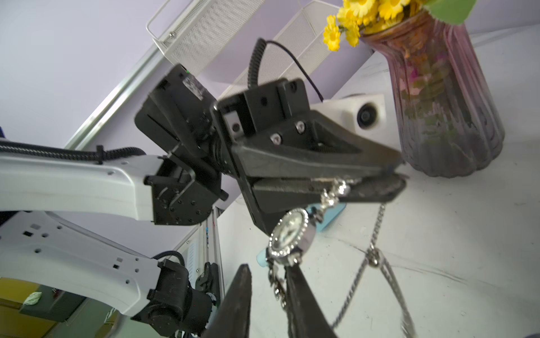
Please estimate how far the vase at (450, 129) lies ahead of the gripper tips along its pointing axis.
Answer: About 14.8 cm.
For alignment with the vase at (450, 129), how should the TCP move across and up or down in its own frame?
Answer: 20.8 cm to the right; 2.5 cm up.
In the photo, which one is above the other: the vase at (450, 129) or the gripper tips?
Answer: The vase at (450, 129).
